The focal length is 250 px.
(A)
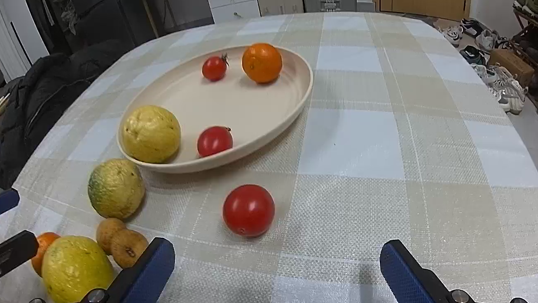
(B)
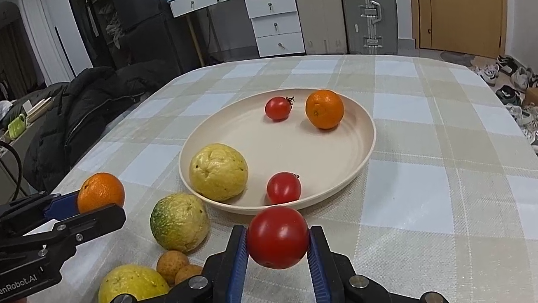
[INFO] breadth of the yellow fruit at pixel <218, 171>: 5 centimeters
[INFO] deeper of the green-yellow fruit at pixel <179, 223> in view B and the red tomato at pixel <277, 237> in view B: The green-yellow fruit
